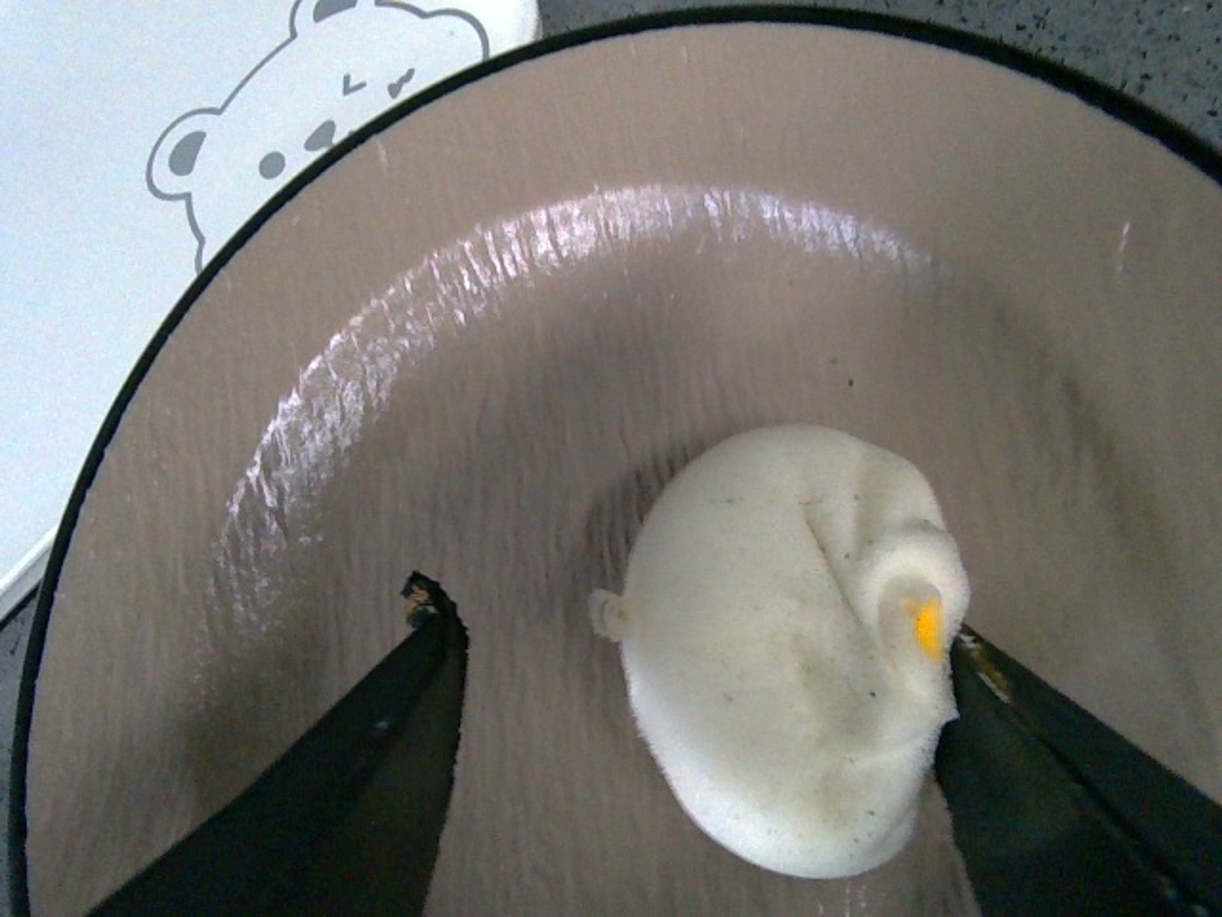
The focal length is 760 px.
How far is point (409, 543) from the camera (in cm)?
14.8
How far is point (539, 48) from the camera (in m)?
0.144
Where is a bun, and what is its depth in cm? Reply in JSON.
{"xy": [793, 652], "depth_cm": 8.8}
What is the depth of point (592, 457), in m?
0.144
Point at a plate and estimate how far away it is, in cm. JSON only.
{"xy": [575, 308], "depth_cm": 15.1}
